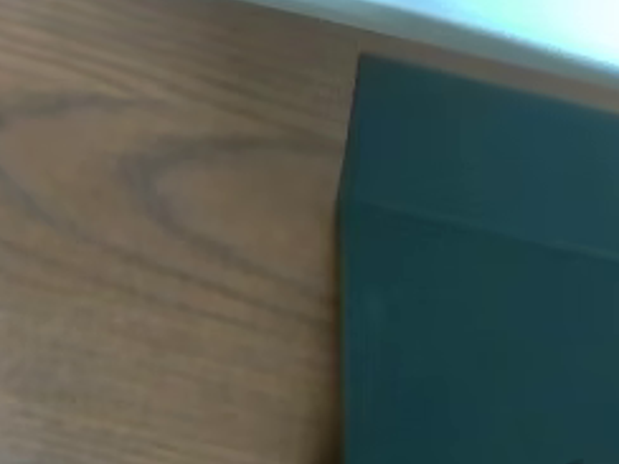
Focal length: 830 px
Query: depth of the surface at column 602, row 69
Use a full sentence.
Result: The range from the camera to the surface at column 602, row 69 is 47.1 centimetres.
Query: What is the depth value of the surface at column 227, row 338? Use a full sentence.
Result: The distance between the lens and the surface at column 227, row 338 is 38.1 centimetres.
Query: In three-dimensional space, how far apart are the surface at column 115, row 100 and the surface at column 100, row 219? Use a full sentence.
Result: The straight-line distance between the surface at column 115, row 100 and the surface at column 100, row 219 is 5.9 centimetres.
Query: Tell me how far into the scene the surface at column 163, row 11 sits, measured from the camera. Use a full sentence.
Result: Relative to the camera, the surface at column 163, row 11 sits at a depth of 40.3 centimetres.
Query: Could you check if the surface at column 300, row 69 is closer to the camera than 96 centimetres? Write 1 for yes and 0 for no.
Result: 1
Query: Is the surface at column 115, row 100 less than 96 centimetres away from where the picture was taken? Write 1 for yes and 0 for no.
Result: 1
